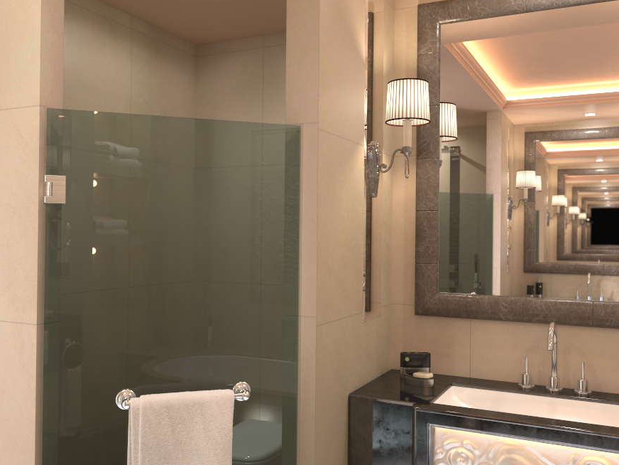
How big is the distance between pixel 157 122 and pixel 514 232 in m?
3.66

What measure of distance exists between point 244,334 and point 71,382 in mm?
1329

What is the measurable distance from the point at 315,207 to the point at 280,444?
2816mm

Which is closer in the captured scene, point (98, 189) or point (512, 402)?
point (512, 402)

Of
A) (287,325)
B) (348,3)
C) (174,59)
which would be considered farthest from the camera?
(287,325)

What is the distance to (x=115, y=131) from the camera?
5.24 meters

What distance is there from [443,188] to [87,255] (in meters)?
3.31

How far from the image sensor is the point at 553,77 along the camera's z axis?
244cm

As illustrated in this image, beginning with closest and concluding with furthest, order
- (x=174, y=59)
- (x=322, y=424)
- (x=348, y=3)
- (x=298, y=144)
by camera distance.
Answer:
(x=322, y=424)
(x=348, y=3)
(x=174, y=59)
(x=298, y=144)

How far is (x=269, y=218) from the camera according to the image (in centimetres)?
508

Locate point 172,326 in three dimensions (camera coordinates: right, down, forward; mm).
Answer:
(-1089, 746, 4988)

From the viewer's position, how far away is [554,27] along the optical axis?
8.02 feet

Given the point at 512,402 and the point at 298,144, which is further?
the point at 298,144

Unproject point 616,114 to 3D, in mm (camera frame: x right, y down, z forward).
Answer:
(1142, -437, 2349)

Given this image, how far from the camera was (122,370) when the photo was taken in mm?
4799

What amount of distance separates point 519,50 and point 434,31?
1.18ft

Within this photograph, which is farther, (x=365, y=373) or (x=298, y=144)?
(x=298, y=144)

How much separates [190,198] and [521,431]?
3821mm

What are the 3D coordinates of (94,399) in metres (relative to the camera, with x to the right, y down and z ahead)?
(-1.61, 1.24, 4.69)

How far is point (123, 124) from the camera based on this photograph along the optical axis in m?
5.27

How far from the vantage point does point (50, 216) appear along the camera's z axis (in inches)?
182

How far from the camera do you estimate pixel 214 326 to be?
4975 millimetres

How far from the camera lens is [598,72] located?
2.38 m
